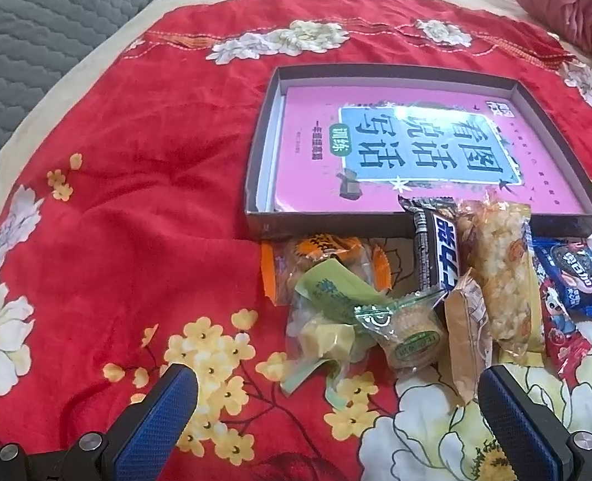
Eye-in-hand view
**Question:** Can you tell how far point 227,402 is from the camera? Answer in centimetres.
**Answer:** Estimated at 17.8 cm.

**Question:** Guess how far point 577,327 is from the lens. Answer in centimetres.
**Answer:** Depth: 18.1 cm.

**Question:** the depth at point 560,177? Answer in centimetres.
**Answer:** Depth: 26.7 cm.

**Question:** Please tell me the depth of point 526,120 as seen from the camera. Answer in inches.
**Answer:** Estimated at 12.8 in.

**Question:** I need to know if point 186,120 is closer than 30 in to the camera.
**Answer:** yes

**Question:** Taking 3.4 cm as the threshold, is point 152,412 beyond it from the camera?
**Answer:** yes

